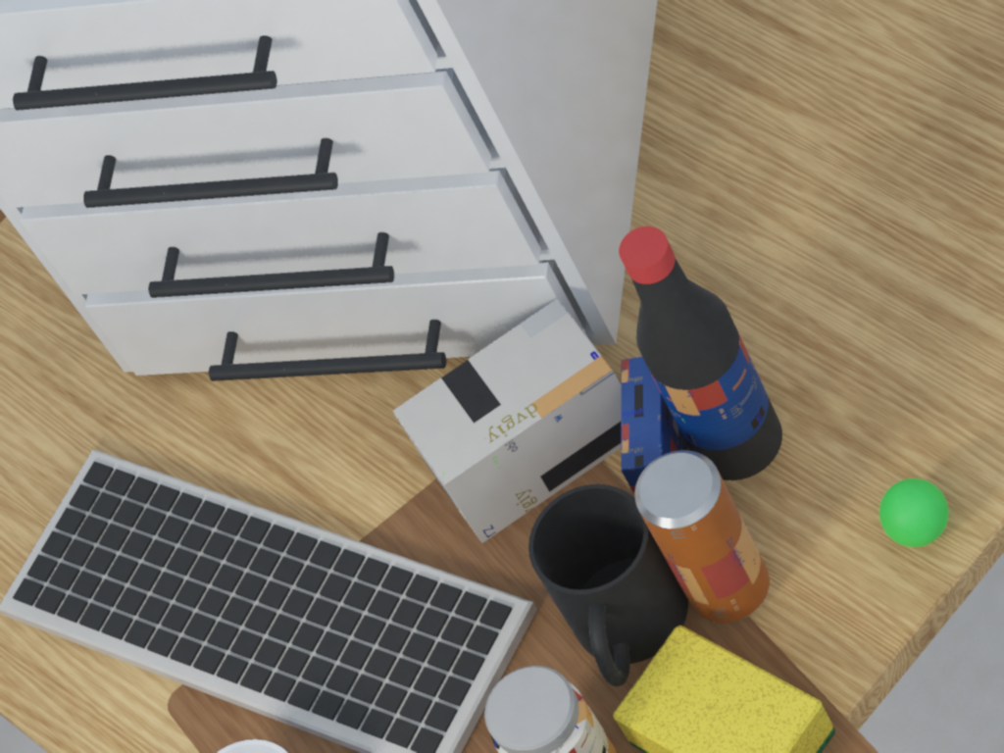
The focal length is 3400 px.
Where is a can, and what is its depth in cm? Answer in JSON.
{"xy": [702, 536], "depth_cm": 203.6}
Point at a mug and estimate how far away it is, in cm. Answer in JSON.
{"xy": [596, 555], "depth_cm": 216.0}
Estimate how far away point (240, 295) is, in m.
2.25
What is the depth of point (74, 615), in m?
2.26
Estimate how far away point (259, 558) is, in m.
2.24
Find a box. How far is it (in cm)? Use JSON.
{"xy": [517, 420], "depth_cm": 215.9}
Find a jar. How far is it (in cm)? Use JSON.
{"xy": [542, 715], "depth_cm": 202.3}
